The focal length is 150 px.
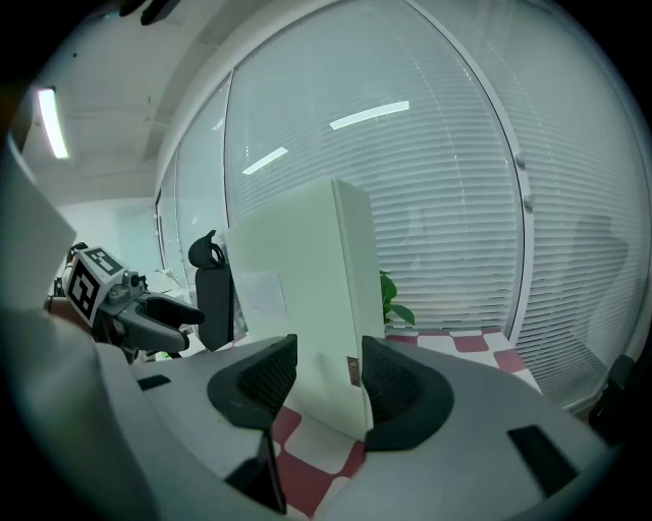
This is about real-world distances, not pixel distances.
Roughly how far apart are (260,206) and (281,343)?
621 millimetres

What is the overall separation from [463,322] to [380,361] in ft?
1.440

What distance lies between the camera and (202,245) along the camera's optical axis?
2.072 feet

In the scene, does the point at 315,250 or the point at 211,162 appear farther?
the point at 211,162

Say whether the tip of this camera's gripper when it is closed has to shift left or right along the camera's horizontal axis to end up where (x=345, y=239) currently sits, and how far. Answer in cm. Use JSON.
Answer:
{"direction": "right", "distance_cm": 2.1}

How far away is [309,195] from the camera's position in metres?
0.117

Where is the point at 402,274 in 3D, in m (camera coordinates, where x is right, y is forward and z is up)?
(0.209, 0.399, -0.041)

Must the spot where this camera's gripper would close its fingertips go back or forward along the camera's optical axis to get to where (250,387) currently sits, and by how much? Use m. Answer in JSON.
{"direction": "back", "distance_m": 0.051}

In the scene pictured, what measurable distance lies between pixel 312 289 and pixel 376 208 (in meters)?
0.351

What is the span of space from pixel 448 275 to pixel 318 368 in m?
0.388

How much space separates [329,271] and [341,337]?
0.058 m

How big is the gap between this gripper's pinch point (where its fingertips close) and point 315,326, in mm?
28

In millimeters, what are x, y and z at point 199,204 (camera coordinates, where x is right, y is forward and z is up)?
(-873, 836, 378)

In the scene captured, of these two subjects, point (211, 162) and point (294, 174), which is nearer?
point (294, 174)

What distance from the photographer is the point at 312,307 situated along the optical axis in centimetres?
13.1

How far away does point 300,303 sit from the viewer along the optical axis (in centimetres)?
13.7

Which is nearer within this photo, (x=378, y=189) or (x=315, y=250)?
(x=315, y=250)

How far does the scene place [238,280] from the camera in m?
0.205

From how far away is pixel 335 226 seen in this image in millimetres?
112

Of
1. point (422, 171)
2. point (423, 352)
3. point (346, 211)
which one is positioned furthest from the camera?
point (422, 171)

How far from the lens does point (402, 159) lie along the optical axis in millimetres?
340

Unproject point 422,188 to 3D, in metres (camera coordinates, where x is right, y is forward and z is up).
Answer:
(0.241, 0.334, 0.180)

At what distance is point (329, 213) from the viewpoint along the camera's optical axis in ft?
0.367

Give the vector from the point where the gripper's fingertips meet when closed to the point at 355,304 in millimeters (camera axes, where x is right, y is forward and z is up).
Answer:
(28, 9, 18)

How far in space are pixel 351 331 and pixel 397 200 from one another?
370mm

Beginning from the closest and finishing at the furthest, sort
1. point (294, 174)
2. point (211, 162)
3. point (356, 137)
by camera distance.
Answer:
point (356, 137) < point (294, 174) < point (211, 162)

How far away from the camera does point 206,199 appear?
0.776 meters
